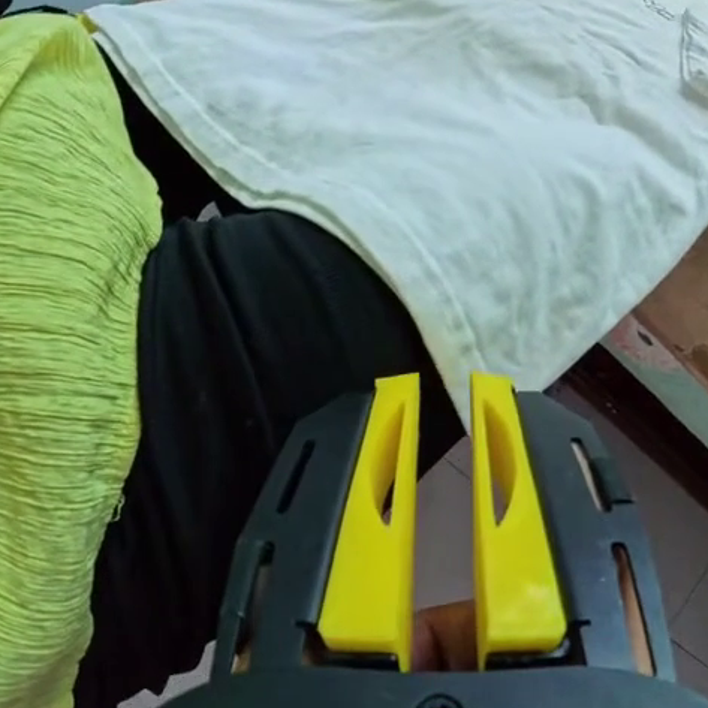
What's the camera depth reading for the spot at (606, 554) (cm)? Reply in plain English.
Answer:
Looks like 5.8 cm.
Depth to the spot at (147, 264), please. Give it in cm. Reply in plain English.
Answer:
The camera is 16.6 cm from the spot at (147, 264).
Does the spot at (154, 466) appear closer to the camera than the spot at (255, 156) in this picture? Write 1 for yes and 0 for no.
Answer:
1
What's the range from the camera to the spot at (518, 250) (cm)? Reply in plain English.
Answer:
Close to 18.0 cm.
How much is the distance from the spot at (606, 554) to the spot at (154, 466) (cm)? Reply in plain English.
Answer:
They're about 13.8 cm apart.
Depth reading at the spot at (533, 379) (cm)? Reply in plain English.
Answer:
18.9 cm.
